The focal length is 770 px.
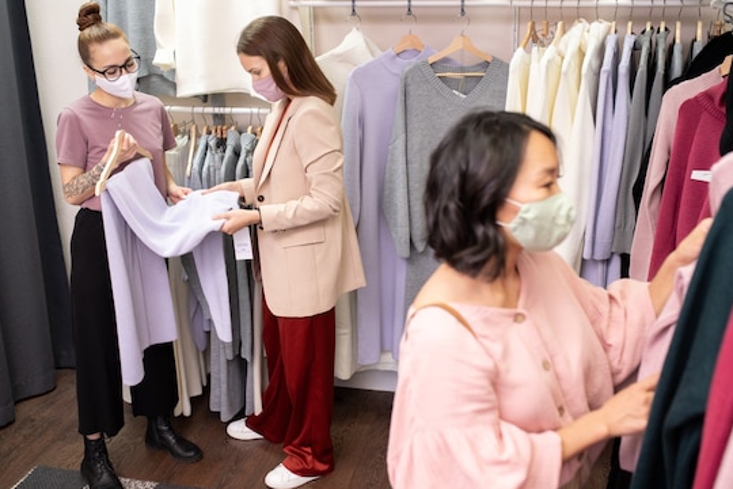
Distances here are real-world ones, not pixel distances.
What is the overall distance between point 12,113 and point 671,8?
8.66 feet

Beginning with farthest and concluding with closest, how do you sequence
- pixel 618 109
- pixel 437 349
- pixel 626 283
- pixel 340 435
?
pixel 340 435, pixel 618 109, pixel 626 283, pixel 437 349

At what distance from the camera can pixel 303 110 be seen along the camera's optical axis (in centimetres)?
244

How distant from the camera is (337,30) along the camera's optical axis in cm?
316

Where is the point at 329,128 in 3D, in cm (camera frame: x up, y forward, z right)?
(38, 247, -12)

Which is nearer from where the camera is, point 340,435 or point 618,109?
point 618,109

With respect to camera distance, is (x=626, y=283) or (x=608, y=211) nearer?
(x=626, y=283)

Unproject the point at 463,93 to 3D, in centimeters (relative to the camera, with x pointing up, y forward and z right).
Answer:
(57, 286, 36)

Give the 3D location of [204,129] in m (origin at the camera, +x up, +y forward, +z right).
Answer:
(0.46, 3.08, -0.66)

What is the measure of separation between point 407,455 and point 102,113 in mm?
1736

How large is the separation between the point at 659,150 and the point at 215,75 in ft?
5.50

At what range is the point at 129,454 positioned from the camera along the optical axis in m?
2.92

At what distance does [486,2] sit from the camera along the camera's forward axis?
9.21 feet

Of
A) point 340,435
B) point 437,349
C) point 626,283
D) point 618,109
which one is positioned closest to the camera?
point 437,349

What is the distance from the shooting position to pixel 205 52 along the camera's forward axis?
9.69 ft

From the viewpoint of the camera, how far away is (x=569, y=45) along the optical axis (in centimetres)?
259

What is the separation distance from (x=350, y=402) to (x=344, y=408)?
55mm

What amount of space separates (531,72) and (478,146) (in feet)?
4.90

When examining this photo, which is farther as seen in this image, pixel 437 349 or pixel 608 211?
pixel 608 211

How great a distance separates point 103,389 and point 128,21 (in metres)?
1.45

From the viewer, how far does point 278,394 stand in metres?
2.98

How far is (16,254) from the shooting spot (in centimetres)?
323

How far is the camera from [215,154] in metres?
2.92
